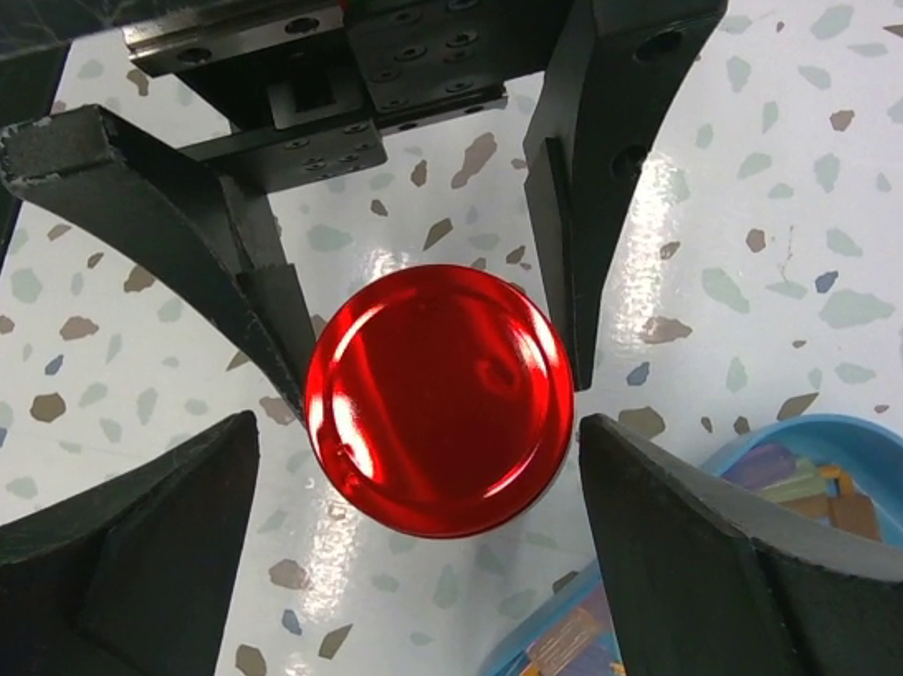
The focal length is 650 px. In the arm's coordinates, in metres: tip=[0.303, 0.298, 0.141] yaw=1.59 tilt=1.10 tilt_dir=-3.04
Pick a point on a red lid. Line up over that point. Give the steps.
Red lid: pixel (439, 387)
Spot straight below the gripper: (415, 430)
Offset right in the image ~ 0.005 m
Offset up in the image ~ 0.009 m
Image right, in the arm's axes = (cos(yaw), sin(yaw)) = (cos(1.59), sin(1.59)) = (-0.019, 1.000)
Image up, in the arm's axes = (-sin(yaw), cos(yaw)) = (-1.000, -0.019)
Move = offset right * image right + offset up * image up = 0.005 * (-0.019, 1.000) + 0.009 * (-1.000, -0.019) = (-0.009, 0.005) m
Target = tip + move = (0.303, 0.298) + (-0.009, 0.005) = (0.294, 0.303) m
Distance to move = sqrt((-0.009)**2 + 0.005**2) = 0.010 m
Lined up before the move (within 0.02 m)? 0.010 < 0.02, so yes
